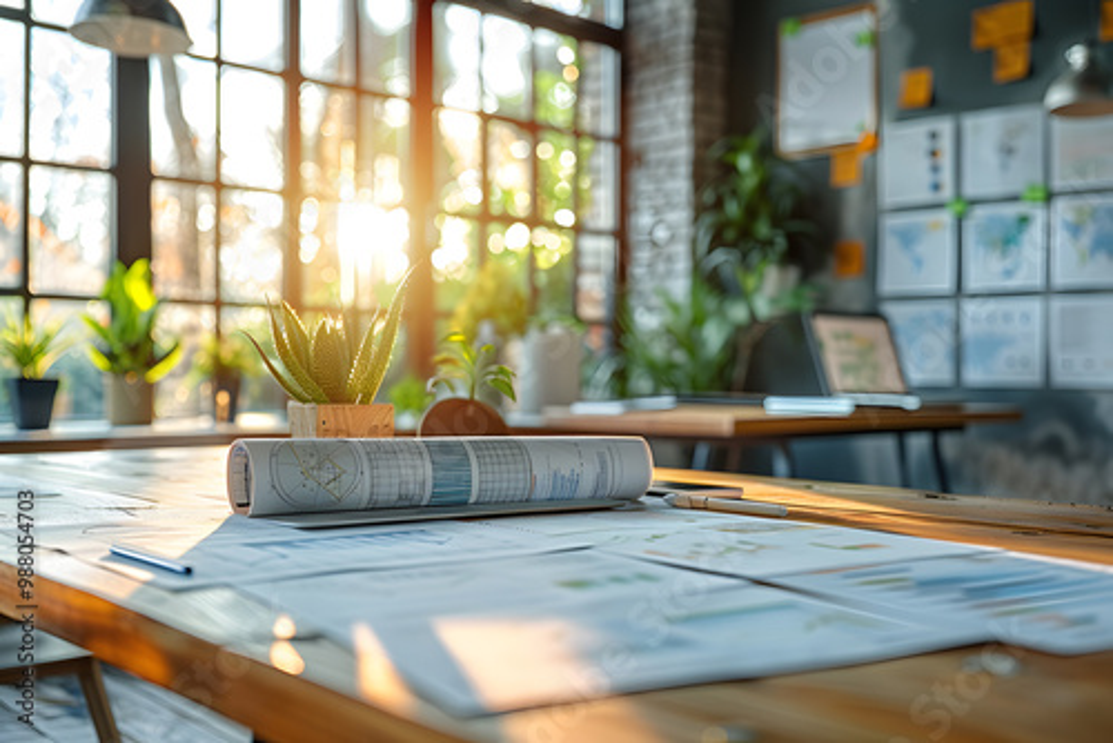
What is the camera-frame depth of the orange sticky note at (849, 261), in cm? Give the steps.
Opposite edges: (849, 239), (849, 278)
Actual span across the line of sight ≈ 16.5 cm
Span in pixels = 278 − 239 = 39 px
Focal length ≈ 1150 px
Distance from the camera = focal length × actual span ÷ span in pixels = 1150 × 16.5 ÷ 39 = 486.5 cm
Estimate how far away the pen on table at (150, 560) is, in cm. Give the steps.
Opposite edges: (109, 548), (192, 572)
Actual span across the line of sight ≈ 5.1 cm
Span in pixels = √((192 − 109)² + (572 − 548)²) = 86 px
Distance from the camera = focal length × actual span ÷ span in pixels = 1150 × 5.1 ÷ 86 = 68.2 cm
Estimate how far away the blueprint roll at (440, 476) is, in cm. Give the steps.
Opposite edges: (226, 479), (654, 474)
Actual span across the line of sight ≈ 35.6 cm
Span in pixels = √((654 − 226)² + (479 − 474)²) = 428 px
Distance from the camera = focal length × actual span ÷ span in pixels = 1150 × 35.6 ÷ 428 = 95.7 cm
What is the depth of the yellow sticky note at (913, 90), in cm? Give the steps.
Opposite edges: (915, 67), (915, 108)
Actual span across the line of sight ≈ 16.8 cm
Span in pixels = 108 − 67 = 41 px
Distance from the camera = focal length × actual span ÷ span in pixels = 1150 × 16.8 ÷ 41 = 471.2 cm
